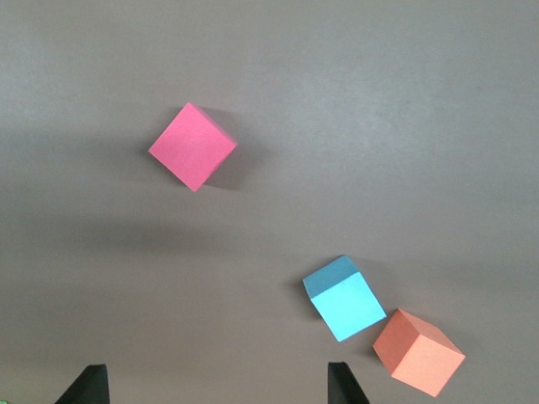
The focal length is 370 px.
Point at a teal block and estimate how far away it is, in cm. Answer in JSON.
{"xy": [344, 299], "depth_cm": 38.8}
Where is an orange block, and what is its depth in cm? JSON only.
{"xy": [417, 352], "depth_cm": 39.8}
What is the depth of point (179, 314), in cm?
46.0
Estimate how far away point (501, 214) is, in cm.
42.0
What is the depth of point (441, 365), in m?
0.401
